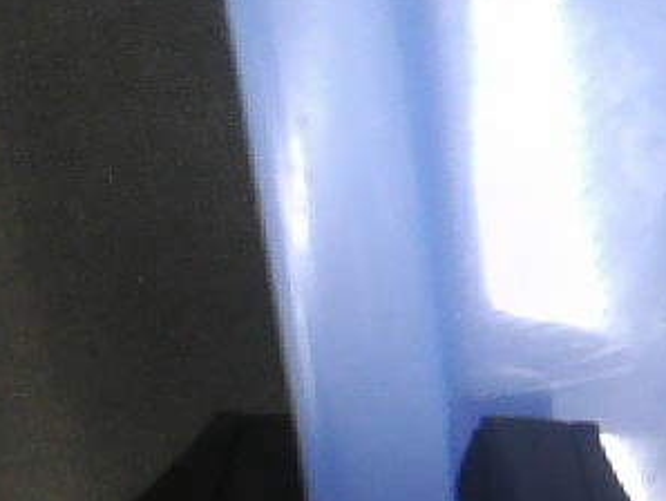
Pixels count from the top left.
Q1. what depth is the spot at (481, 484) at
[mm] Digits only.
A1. 103

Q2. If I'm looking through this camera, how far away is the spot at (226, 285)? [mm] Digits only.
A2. 275

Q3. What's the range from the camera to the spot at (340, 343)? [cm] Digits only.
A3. 10

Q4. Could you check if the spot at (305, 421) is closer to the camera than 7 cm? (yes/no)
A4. No.

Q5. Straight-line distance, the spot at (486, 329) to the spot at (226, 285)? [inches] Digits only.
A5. 6

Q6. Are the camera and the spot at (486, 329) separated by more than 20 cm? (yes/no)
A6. No.

